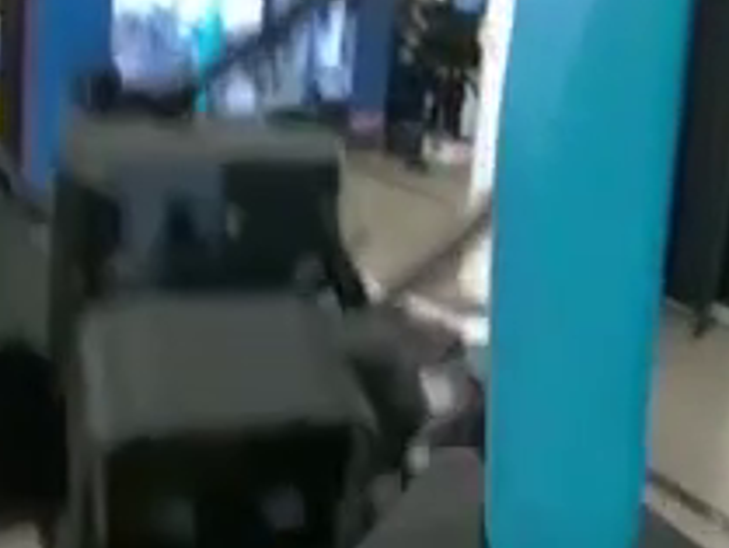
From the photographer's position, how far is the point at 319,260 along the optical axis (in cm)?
25.1

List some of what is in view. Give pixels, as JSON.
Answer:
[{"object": "teal spatula", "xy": [584, 190]}]

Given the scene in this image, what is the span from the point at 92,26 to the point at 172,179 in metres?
0.664

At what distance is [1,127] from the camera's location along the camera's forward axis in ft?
2.584

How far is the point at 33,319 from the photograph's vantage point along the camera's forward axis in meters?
0.325

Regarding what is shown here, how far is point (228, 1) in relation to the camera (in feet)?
3.335

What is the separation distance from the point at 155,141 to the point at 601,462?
0.185m

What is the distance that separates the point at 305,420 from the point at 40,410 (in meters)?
0.113

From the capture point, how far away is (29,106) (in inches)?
32.07

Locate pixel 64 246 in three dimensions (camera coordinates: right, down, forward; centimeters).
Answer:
(-6.5, -0.6, 24.9)

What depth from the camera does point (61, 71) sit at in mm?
838

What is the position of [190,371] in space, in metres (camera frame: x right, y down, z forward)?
(-0.031, 0.018, 0.205)

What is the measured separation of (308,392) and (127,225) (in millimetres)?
61

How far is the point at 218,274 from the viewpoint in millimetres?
242

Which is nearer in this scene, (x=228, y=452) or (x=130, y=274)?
(x=228, y=452)

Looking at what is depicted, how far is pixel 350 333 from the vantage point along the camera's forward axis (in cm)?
22.1
